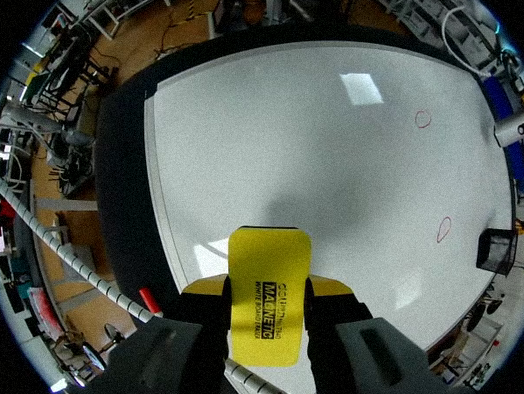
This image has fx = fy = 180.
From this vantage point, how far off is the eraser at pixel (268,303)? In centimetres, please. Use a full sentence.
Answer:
The eraser at pixel (268,303) appears at a camera distance of 9.4 centimetres.
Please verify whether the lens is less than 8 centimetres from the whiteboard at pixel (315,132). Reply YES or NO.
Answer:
NO
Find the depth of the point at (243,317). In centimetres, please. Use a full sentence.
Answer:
The point at (243,317) has a depth from the camera of 9.4 centimetres.
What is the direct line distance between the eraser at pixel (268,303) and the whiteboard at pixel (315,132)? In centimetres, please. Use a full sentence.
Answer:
The straight-line distance between the eraser at pixel (268,303) and the whiteboard at pixel (315,132) is 16.9 centimetres.
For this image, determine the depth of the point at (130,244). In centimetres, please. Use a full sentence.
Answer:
From the viewpoint of this photo, the point at (130,244) is 19.7 centimetres away.
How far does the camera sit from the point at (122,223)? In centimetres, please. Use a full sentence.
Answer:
The distance from the camera to the point at (122,223) is 20.0 centimetres.
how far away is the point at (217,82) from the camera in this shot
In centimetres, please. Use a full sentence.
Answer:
In camera coordinates, the point at (217,82) has a depth of 19.7 centimetres.
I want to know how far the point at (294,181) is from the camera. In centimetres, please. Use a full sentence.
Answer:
The photo places the point at (294,181) at a depth of 18.4 centimetres.
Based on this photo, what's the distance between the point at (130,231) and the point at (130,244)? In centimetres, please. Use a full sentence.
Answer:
The straight-line distance between the point at (130,231) and the point at (130,244) is 2.0 centimetres.
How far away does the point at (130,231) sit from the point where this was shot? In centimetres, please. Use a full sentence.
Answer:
Seen from the camera, the point at (130,231) lies at a depth of 19.8 centimetres.
